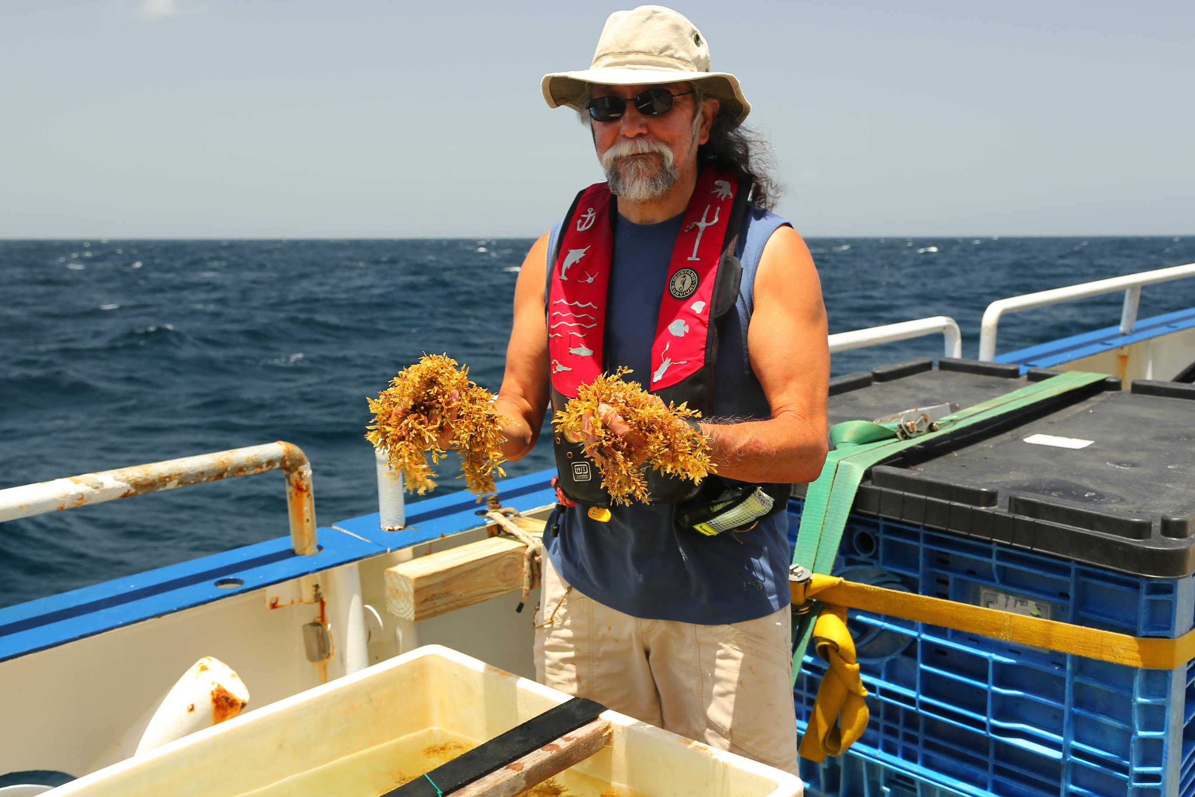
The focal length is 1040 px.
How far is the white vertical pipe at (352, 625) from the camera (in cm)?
285.0
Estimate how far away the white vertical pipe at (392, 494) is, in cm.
295.3
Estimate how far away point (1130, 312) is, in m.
5.777
